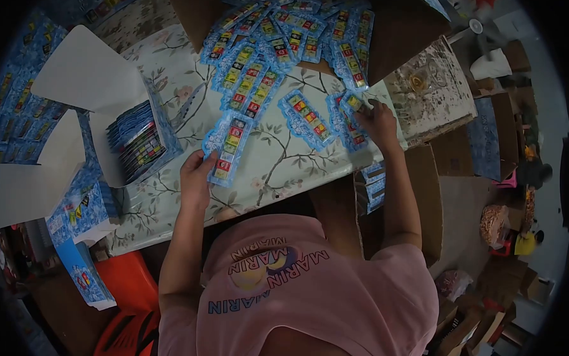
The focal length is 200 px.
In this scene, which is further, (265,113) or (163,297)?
(265,113)

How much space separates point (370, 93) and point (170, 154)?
497 mm

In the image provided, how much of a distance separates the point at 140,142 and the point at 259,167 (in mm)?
278

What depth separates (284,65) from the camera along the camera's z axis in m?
0.393

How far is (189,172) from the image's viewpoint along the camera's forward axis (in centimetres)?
31.4

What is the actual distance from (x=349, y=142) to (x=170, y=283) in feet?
1.604

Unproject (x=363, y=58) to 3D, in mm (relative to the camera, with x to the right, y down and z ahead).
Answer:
(211, -316, 414)

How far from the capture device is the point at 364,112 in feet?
1.413

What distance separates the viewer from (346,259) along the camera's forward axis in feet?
0.786

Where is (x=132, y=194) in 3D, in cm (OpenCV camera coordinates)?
(-37.3, 3.9, 37.2)

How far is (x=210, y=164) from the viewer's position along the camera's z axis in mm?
347

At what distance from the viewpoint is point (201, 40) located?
0.361 meters

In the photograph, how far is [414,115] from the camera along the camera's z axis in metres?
0.473

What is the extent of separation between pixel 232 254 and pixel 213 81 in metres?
0.375

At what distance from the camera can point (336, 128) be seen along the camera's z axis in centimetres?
43.8

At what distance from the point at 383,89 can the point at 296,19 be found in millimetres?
298

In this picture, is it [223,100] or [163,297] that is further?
[223,100]

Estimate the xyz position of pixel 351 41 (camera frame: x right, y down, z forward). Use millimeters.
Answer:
(178, -354, 395)

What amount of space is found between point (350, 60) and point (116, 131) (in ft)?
1.862

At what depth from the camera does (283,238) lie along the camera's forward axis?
13.69 inches
